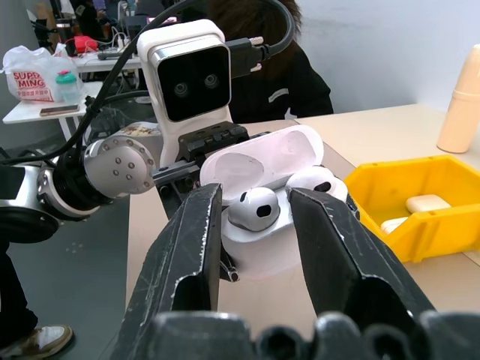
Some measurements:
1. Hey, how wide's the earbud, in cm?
roughly 1.8 centimeters
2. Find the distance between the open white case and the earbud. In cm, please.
roughly 1.8 centimeters
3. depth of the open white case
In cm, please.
roughly 11.1 centimeters
